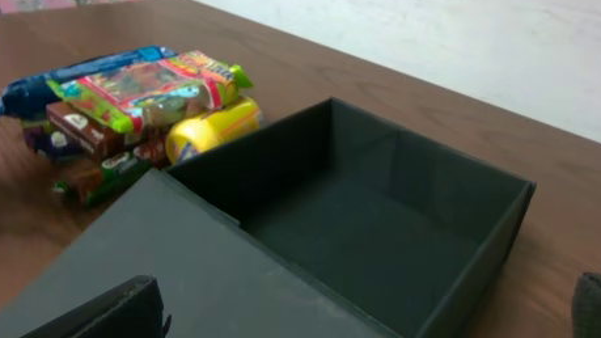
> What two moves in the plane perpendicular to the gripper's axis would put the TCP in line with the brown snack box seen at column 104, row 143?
left by 21.1cm and down by 6.5cm
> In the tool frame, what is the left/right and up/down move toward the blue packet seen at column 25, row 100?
left by 30.6cm and down by 4.4cm
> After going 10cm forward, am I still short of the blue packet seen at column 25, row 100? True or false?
true
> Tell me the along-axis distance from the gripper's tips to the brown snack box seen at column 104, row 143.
24.3cm
